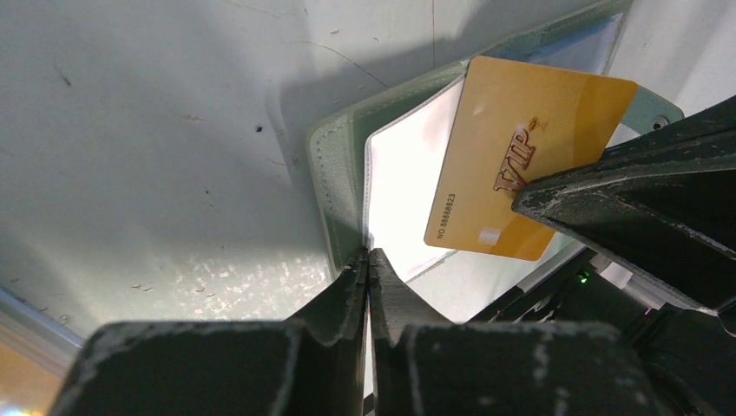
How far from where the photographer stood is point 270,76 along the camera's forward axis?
0.303 feet

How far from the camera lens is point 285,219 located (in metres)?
0.120

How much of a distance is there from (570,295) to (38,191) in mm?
375

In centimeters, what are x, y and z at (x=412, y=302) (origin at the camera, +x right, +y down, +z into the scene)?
(1.0, 2.2, 8.9)

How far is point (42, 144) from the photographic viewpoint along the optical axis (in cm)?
7.3

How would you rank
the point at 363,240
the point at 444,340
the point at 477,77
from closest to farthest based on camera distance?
the point at 444,340, the point at 477,77, the point at 363,240

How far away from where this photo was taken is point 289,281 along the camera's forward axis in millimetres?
138

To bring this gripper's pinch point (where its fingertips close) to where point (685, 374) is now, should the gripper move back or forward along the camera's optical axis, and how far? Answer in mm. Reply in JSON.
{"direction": "forward", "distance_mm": 115}

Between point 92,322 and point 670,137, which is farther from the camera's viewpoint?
point 670,137

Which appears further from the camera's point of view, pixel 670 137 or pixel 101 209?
pixel 670 137

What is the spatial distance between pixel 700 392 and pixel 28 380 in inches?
14.40

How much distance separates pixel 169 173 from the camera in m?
0.091

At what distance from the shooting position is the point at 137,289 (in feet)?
0.337

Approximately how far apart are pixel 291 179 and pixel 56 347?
0.076 meters

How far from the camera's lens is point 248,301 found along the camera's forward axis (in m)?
0.131

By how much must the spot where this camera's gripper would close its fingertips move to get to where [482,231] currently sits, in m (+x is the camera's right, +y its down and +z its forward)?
(0.051, -0.009, 0.015)

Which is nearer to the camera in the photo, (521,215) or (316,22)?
(316,22)

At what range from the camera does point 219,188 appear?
0.330ft

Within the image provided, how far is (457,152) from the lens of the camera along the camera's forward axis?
0.464 feet

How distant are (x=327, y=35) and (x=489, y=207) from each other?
0.317ft

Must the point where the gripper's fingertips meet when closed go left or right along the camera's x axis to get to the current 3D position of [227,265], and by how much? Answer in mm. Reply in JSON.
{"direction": "left", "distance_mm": 43}

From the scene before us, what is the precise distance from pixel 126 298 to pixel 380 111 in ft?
0.299

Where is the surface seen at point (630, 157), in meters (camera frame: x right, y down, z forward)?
(0.091, -0.018, 0.130)

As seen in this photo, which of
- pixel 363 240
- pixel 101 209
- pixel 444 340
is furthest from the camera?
pixel 363 240

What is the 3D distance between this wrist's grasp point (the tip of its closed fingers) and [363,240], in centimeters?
0.7

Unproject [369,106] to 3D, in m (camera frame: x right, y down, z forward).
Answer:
(0.000, -0.031, 0.114)

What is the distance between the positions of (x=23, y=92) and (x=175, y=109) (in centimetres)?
2.5
